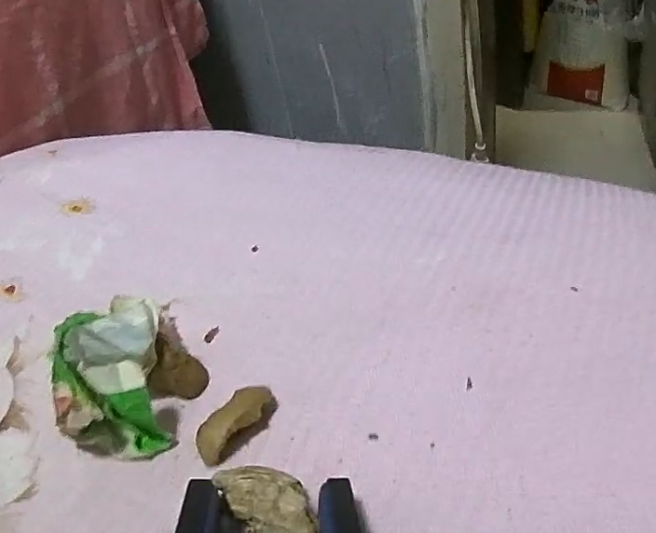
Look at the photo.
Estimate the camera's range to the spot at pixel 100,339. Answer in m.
0.136m
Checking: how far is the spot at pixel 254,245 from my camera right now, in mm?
194mm
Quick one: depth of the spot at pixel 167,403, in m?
0.147m
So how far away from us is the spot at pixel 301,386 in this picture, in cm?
14.4cm
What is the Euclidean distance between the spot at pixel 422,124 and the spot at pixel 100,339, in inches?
20.5in
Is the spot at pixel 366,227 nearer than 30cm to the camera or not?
yep
